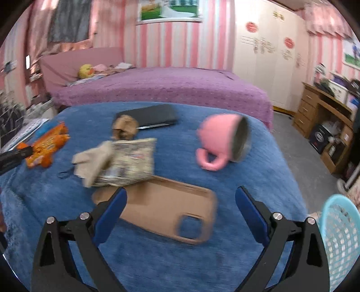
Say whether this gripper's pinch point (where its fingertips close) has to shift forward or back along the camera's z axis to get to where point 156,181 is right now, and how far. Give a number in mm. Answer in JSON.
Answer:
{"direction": "forward", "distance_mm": 60}

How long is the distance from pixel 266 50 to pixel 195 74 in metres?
1.577

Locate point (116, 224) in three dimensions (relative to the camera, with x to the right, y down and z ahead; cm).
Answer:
(-7.6, 9.2, 13.3)

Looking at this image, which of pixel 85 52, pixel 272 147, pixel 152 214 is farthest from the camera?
pixel 85 52

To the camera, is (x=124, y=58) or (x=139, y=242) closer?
(x=139, y=242)

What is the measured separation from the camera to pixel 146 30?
2.037 metres

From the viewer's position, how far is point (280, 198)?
0.156 m

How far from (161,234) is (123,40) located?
11.171 feet

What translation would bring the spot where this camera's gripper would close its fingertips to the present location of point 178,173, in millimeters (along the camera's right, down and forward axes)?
(-5, 3, 75)

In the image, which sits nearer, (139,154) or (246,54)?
(139,154)

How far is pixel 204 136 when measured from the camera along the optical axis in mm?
228

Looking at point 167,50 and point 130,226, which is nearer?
point 130,226

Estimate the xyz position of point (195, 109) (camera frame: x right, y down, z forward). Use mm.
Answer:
(43, -103, 371)

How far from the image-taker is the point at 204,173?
0.672 feet

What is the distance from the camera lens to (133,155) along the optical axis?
8.52 inches

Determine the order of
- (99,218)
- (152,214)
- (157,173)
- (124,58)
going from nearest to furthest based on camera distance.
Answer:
(99,218) < (152,214) < (157,173) < (124,58)

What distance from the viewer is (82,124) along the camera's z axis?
317mm

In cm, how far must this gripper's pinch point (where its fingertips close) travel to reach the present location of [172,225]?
5.4

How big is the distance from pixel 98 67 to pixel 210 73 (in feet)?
5.562

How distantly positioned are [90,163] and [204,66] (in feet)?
9.374

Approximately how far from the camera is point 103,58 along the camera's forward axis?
5.987ft

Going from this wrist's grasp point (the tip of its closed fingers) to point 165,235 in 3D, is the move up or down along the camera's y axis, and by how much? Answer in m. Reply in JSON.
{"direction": "down", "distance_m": 0.059}

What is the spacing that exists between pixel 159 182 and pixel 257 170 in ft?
0.514

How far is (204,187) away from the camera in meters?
0.184

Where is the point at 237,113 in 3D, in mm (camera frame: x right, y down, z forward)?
(166, -99, 370)

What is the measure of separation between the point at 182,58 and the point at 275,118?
2.066 m

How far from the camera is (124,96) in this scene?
923 mm
